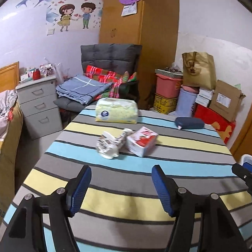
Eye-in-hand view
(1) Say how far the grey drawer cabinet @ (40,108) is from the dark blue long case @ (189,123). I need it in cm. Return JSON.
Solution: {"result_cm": 112.5}
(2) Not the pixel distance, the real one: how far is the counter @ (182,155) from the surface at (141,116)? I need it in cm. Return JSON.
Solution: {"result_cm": 21.5}
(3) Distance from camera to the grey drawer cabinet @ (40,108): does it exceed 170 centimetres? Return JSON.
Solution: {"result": false}
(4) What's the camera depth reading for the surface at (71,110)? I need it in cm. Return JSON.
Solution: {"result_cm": 64.6}
